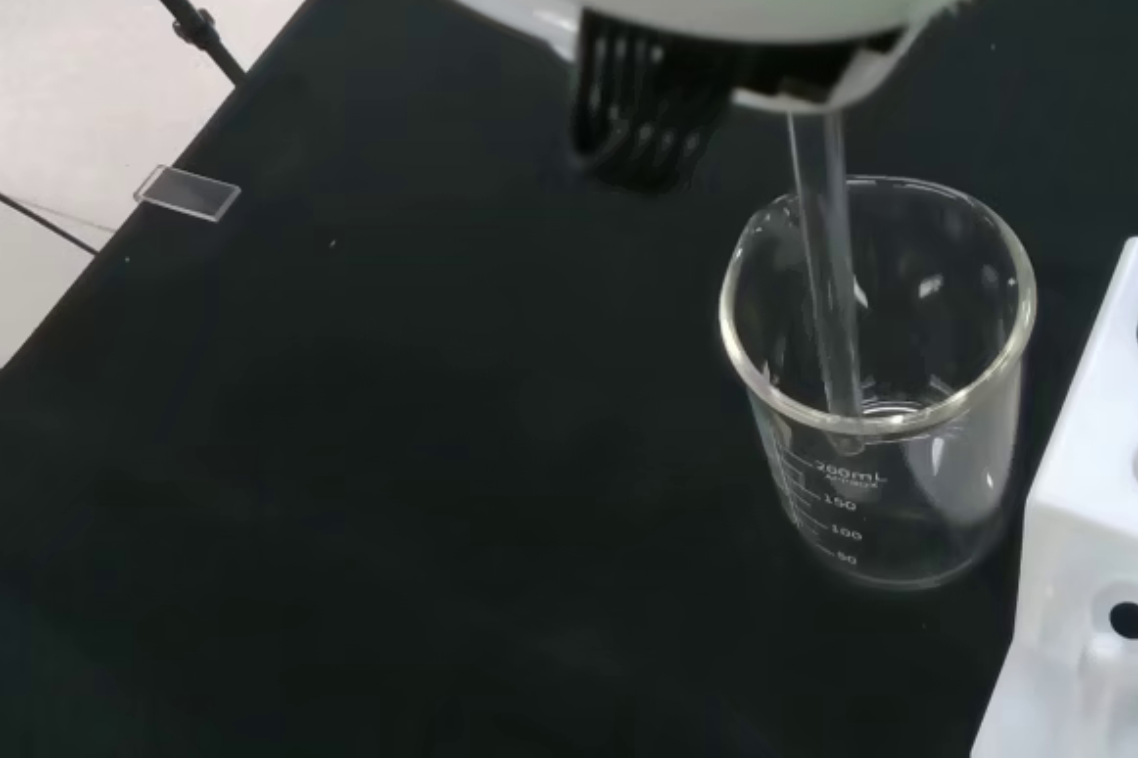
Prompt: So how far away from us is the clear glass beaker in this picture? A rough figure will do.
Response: approximately 27 centimeters

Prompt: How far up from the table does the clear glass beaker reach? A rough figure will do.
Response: approximately 10 centimeters

